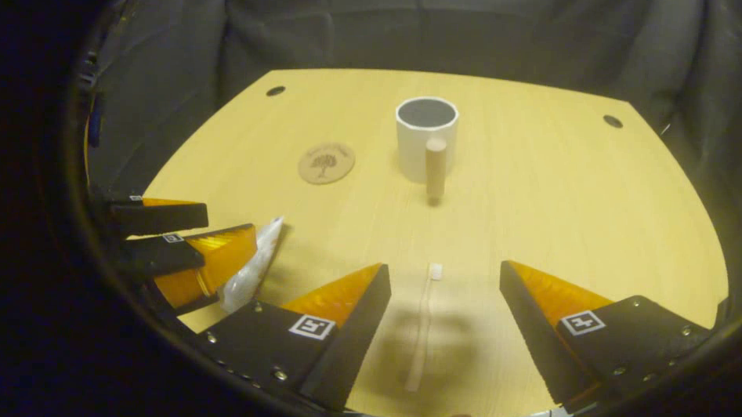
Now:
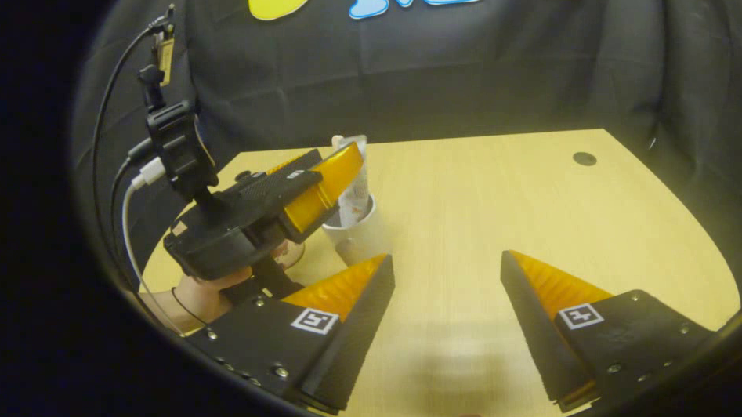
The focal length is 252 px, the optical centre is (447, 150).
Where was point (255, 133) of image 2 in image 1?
[292, 52]
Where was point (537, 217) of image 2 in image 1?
[583, 152]
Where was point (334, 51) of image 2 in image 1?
out of view
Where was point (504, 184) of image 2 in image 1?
[551, 122]
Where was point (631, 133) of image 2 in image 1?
[651, 113]
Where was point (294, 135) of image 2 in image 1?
[335, 56]
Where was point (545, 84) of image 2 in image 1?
[587, 51]
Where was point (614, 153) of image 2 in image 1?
[636, 125]
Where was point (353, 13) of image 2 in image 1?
out of view
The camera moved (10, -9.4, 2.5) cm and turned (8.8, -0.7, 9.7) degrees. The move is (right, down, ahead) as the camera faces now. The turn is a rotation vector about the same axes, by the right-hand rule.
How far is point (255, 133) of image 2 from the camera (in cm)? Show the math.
Match in image 1: (292, 52)
Lens distortion: too large to triangulate
Depth ≈ 74.5 cm
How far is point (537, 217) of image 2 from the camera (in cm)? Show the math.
Match in image 1: (583, 152)
Lens distortion: too large to triangulate
Depth ≈ 35.7 cm
